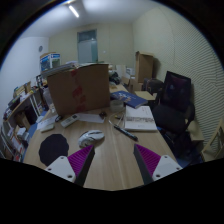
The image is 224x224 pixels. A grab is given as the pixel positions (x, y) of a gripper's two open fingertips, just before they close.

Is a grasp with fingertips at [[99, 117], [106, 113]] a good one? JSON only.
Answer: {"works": true}

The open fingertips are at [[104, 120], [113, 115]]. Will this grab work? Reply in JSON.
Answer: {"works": false, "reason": "misses"}

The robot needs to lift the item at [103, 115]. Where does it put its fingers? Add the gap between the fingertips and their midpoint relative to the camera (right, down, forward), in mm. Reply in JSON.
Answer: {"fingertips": [[97, 116], [108, 114]], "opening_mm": 71, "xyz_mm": [-58, 23, 560]}

